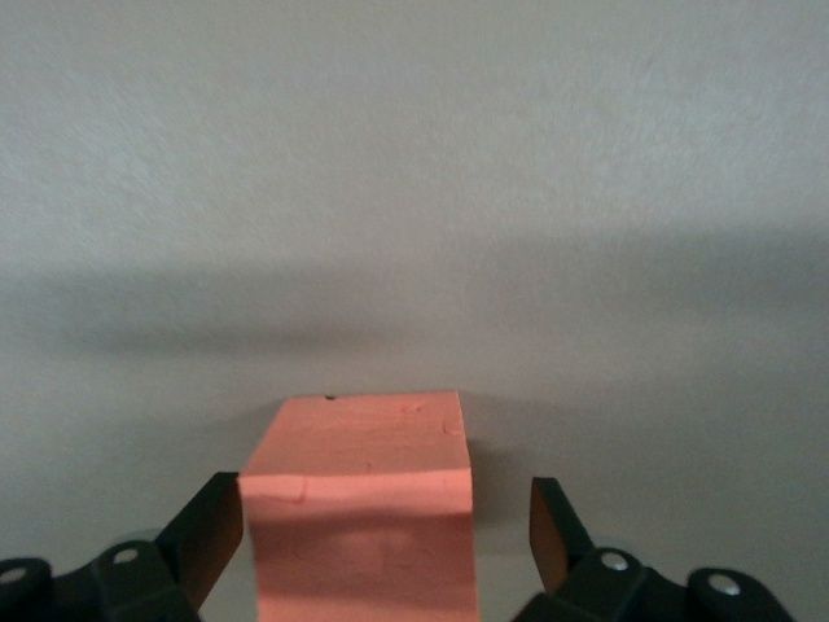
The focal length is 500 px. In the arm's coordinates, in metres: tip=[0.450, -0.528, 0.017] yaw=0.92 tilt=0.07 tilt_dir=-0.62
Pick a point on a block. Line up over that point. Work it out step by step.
Block: at (355, 485)
Going straight down, the gripper lands at: (387, 506)
Gap right in the picture ~ -0.004 m
Gap up in the picture ~ 0.026 m
Picture right, in the arm's axes = (cos(yaw), sin(yaw)) = (cos(0.92), sin(0.92)) = (0.606, 0.796)
Picture up, in the arm's axes = (-sin(yaw), cos(yaw)) = (-0.796, 0.606)
Move = gap right * picture right + gap up * picture up = -0.004 * (0.606, 0.796) + 0.026 * (-0.796, 0.606) = (-0.023, 0.013) m
Goal = tip + move = (0.450, -0.528) + (-0.023, 0.013) = (0.427, -0.515) m
Distance to move = sqrt((-0.023)**2 + 0.013**2) = 0.026 m
Lined up already (within 0.02 m)? 0.026 >= 0.02, so no
